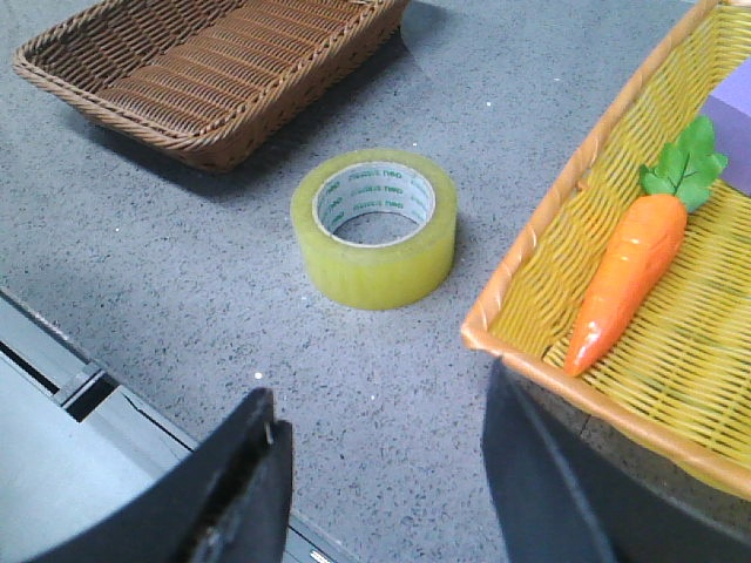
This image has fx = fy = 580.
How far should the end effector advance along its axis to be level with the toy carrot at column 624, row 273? 222 mm
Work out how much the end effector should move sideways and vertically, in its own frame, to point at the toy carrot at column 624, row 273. right: 144 mm; down: 52 mm
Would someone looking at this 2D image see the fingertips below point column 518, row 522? no
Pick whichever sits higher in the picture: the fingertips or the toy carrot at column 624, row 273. the toy carrot at column 624, row 273
